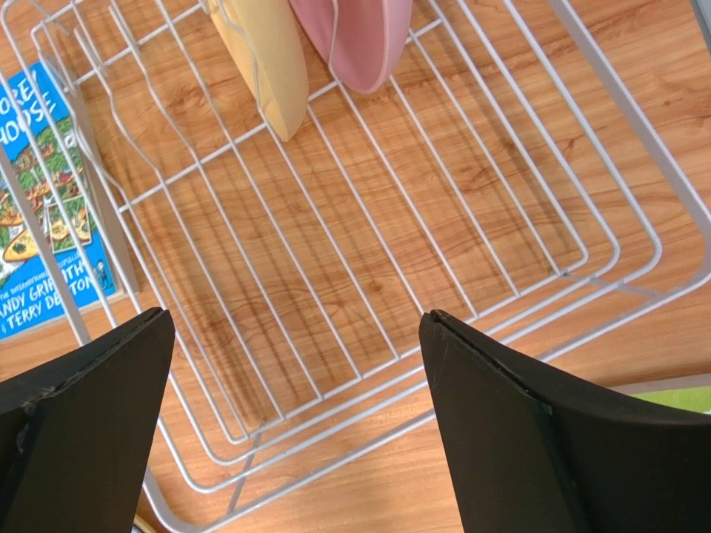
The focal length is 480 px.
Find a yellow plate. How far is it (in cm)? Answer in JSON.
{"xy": [272, 55], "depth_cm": 22.0}
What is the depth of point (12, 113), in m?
0.379
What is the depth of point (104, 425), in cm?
10.0
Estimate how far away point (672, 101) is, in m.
0.325
